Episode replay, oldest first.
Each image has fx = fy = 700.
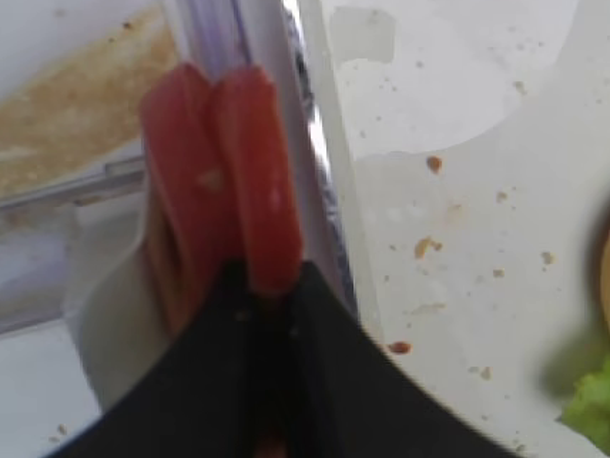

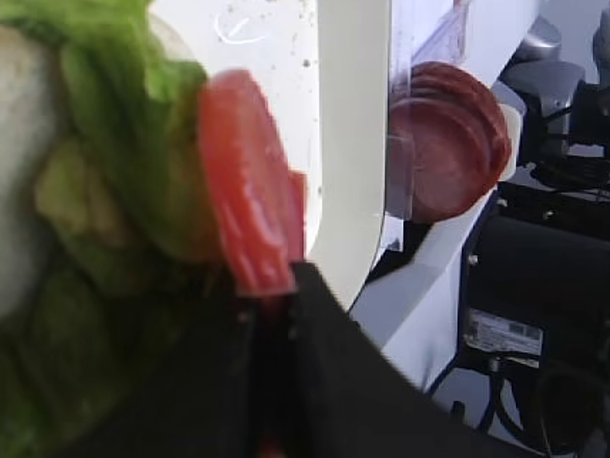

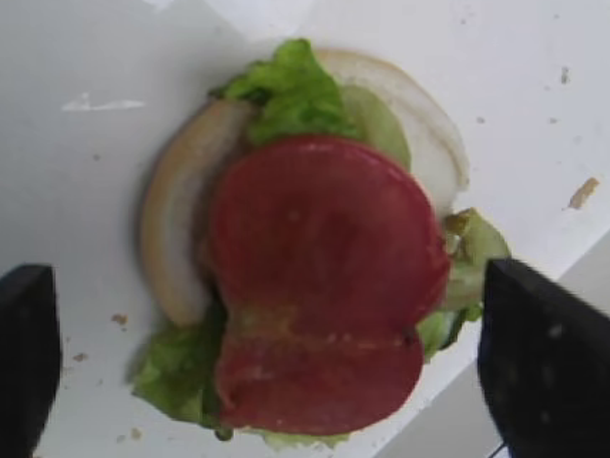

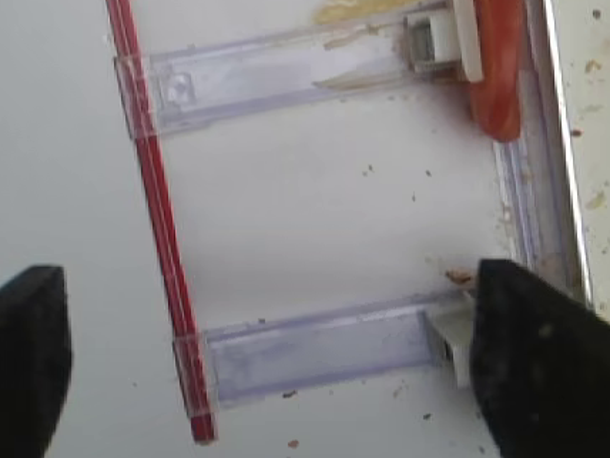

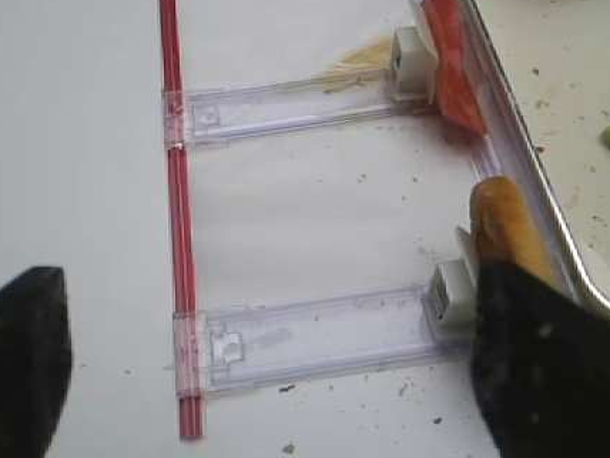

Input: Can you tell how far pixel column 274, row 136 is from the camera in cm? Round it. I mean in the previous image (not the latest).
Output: 32
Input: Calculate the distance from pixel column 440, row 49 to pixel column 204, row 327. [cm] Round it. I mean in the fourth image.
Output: 17
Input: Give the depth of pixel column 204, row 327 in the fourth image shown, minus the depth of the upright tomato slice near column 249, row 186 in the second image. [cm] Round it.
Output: 24
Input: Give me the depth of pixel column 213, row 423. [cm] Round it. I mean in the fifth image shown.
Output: 32
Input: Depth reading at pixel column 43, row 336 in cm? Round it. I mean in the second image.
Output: 12
